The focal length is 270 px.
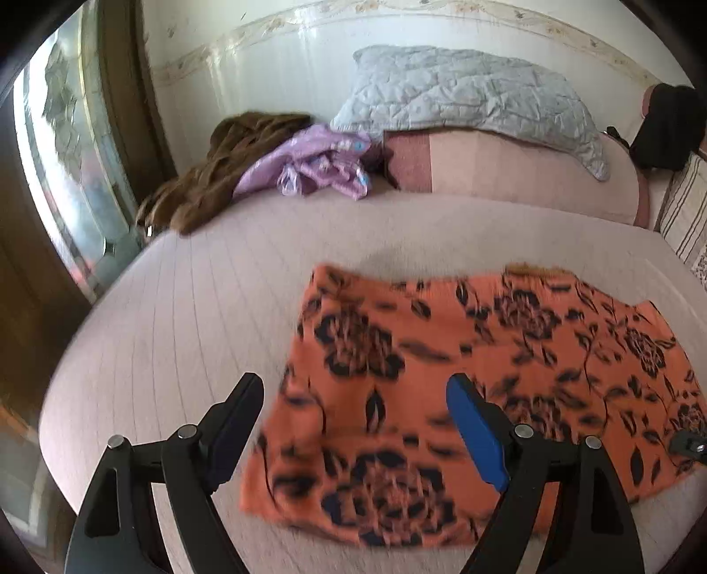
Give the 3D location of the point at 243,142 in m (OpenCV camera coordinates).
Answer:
(-0.335, -0.494, 0.685)

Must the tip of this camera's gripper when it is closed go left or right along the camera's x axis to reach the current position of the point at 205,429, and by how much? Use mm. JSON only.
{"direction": "left", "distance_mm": 46}

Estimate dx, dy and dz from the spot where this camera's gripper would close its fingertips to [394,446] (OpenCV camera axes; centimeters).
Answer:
(2.7, 5.7, 2.5)

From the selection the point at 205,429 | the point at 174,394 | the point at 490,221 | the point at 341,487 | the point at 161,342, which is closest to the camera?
the point at 205,429

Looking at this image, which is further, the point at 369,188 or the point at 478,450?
the point at 369,188

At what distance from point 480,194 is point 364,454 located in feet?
1.82

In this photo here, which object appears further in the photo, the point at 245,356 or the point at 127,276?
the point at 127,276

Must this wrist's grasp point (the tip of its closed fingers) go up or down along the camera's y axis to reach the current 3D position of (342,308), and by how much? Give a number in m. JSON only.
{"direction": "up", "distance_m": 0.030}

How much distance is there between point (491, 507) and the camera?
110 mm

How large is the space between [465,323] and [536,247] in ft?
0.78

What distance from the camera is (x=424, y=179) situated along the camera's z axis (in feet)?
1.74

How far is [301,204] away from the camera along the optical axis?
1.626 feet

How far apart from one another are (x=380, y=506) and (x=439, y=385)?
9.7 cm

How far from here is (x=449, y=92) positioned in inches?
14.70

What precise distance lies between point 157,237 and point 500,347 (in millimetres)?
702

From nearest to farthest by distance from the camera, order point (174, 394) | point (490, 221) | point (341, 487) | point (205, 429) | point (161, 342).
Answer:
point (205, 429) → point (341, 487) → point (174, 394) → point (161, 342) → point (490, 221)

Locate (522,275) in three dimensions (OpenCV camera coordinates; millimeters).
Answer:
(185, -30, 255)

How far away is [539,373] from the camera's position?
17.5 centimetres

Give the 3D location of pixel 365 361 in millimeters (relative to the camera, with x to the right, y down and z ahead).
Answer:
(10, 44, 202)

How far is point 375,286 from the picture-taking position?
27.3cm

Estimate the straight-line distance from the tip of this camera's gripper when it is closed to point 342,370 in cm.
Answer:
6.7

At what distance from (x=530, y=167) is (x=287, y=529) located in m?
0.69

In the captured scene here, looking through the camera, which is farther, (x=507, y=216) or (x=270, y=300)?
(x=507, y=216)

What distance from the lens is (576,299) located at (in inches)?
8.96

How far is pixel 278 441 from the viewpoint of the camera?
6.12 inches

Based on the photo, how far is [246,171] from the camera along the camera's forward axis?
50.6 cm

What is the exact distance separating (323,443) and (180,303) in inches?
11.41
